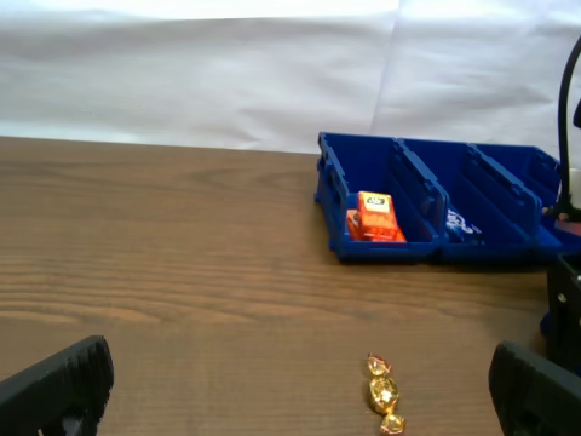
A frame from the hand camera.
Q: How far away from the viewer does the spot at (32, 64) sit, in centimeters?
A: 52.6
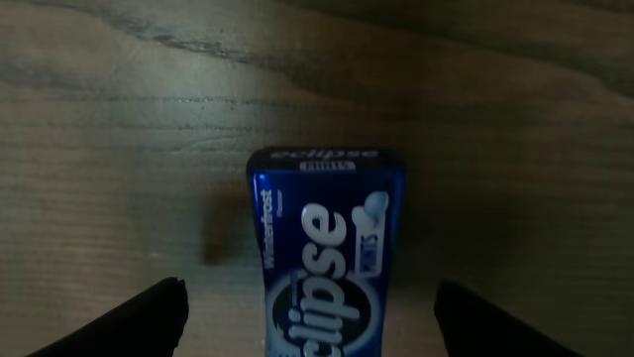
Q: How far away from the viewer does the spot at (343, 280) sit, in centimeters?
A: 8.0
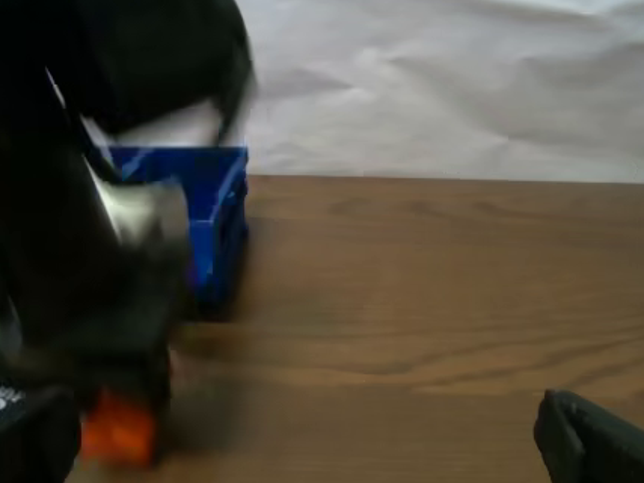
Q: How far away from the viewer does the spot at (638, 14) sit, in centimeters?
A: 51.0
